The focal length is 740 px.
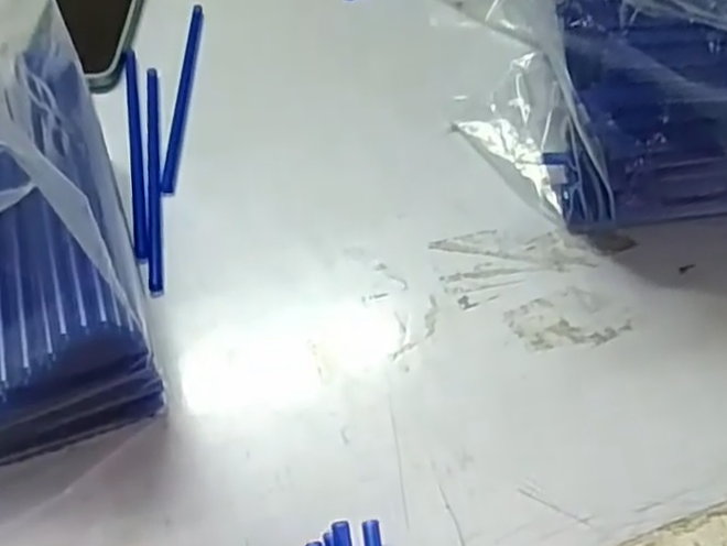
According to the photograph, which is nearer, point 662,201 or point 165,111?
point 662,201

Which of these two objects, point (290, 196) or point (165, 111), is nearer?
point (290, 196)

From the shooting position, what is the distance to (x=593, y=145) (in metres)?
0.44

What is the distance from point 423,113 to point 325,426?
10.32 inches

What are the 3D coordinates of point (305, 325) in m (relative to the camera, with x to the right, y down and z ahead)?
(-0.035, 0.031, 0.443)

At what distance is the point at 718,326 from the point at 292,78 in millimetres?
354

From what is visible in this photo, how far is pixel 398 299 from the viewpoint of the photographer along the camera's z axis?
45.4cm

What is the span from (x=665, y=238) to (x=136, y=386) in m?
0.34

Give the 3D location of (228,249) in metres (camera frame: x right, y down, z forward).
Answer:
(-0.087, -0.015, 0.479)

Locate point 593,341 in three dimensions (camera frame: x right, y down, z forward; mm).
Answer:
(134, 40, 433)

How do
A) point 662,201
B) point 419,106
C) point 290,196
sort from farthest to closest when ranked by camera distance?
point 419,106 > point 290,196 > point 662,201

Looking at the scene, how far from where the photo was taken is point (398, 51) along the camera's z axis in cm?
60.3

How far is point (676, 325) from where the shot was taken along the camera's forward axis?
440mm

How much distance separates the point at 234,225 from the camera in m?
0.49

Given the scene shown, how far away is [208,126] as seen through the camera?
55.0cm

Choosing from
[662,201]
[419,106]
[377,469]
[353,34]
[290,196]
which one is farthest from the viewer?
[353,34]

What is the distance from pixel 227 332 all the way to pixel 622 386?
231 mm

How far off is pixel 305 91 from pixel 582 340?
284 mm

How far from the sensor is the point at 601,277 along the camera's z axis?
45.9cm

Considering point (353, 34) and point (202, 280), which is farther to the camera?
point (353, 34)

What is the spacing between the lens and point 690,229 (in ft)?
1.56

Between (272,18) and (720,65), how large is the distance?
36.9 cm

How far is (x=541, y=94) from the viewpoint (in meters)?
0.55
